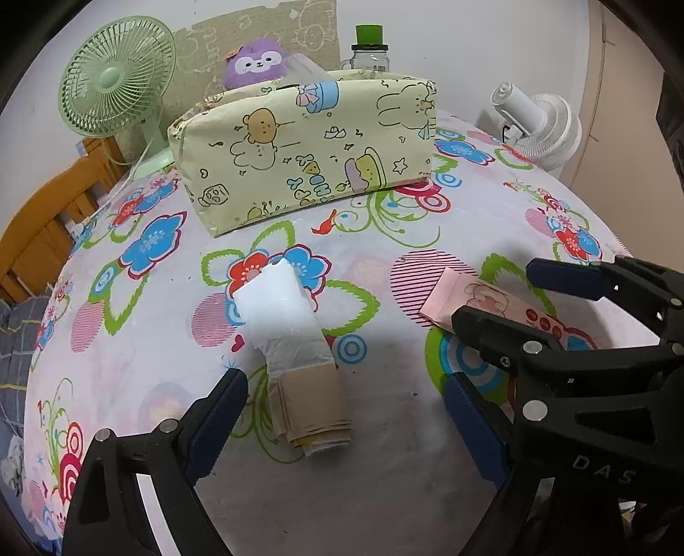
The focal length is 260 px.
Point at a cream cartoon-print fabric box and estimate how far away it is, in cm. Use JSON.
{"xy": [308, 146], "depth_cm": 15.3}
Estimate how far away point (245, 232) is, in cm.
19.1
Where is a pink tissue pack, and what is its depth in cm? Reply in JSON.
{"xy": [492, 304], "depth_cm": 12.8}
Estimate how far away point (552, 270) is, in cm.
11.9
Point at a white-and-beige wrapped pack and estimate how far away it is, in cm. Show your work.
Location: (299, 364)
Edges: (266, 368), (329, 347)
Span in pixels = √((329 − 266)² + (368 − 347)²) = 66 px
Real span ≈ 3.1 cm
Distance from the camera = focal length × real span ÷ span in pixels = 260 × 3.1 ÷ 66 = 12.2 cm
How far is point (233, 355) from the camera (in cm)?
13.1
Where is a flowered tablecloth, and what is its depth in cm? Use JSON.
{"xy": [428, 449], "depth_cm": 9.8}
